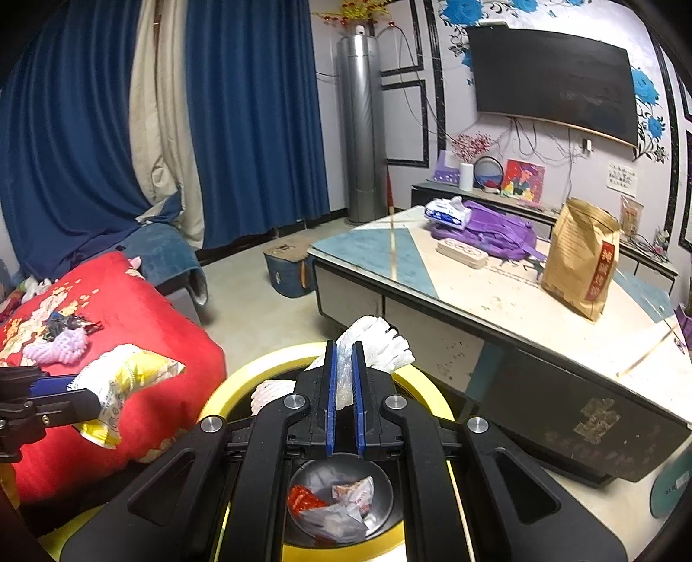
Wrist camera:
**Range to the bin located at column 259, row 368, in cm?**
31.5 centimetres.

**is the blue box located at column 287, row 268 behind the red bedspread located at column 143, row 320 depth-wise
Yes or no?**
Yes.

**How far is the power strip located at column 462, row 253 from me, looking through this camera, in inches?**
27.3 inches.

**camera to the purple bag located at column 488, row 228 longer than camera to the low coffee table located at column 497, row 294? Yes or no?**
Yes.

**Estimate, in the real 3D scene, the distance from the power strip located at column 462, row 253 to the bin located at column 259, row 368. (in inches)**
24.2 inches.

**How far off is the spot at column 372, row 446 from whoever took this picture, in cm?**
6.2 centimetres.

